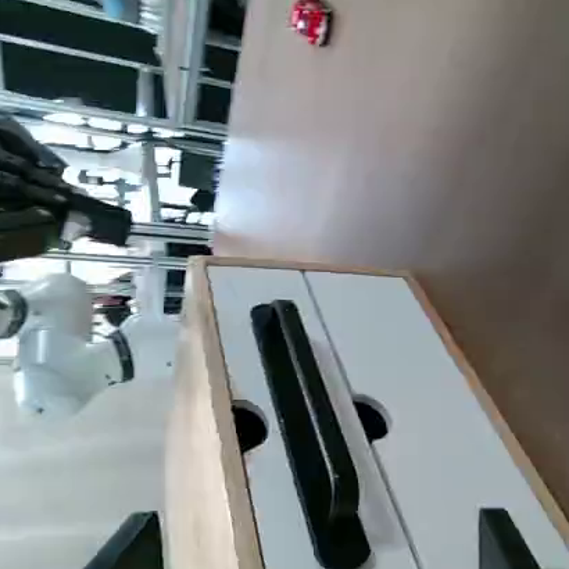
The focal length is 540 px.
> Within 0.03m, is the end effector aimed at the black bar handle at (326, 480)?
no
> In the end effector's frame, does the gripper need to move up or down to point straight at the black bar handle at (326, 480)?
down
